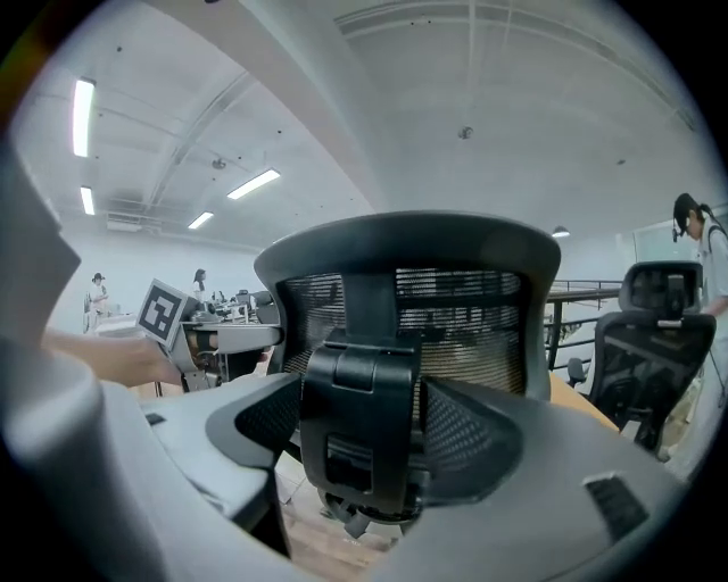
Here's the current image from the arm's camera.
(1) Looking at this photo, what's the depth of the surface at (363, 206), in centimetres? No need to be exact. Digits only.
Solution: 464
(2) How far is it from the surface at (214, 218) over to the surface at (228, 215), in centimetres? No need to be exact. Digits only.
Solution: 50
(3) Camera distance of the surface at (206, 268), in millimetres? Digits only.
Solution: 4308
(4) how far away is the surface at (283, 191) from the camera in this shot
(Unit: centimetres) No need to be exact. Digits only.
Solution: 345
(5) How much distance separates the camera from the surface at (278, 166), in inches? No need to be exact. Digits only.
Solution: 102
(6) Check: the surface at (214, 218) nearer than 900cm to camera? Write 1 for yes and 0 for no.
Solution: 1
